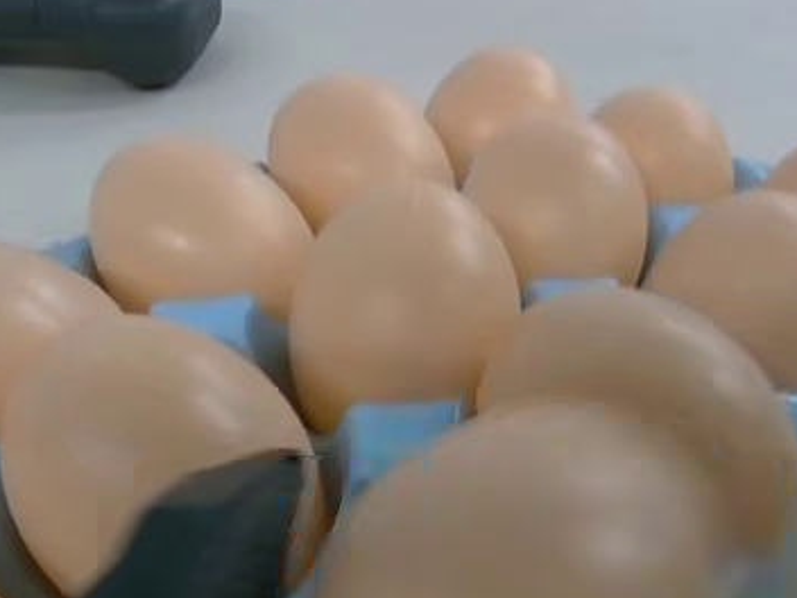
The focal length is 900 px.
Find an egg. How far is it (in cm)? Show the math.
Pixel: (408, 300)
Edge pixels: (291, 323), (511, 269)
Size in the image = √((511 - 291)² + (323 - 269)²) = 227 px
Real size ≈ 4.0 cm
Depth = focal length · real size / size in the image = 900 · 4.0 / 227 = 15.9 cm
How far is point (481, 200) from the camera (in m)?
0.183
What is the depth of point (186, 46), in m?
0.356
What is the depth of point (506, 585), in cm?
8.0
